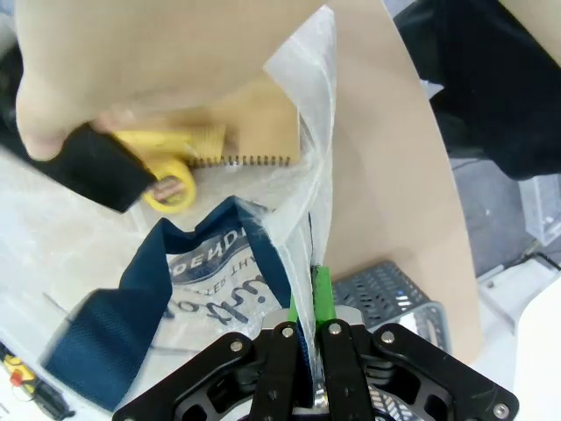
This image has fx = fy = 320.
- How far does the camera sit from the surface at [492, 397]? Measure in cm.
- 6.2 cm.
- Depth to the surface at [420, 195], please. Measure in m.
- 0.405 m.
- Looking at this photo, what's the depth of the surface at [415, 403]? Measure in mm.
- Maybe 85 mm.
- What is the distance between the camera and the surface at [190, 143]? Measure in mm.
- Roughly 328 mm.
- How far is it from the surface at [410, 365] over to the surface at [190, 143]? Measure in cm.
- It's about 30.7 cm.
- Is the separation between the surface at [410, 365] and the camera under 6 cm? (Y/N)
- N.
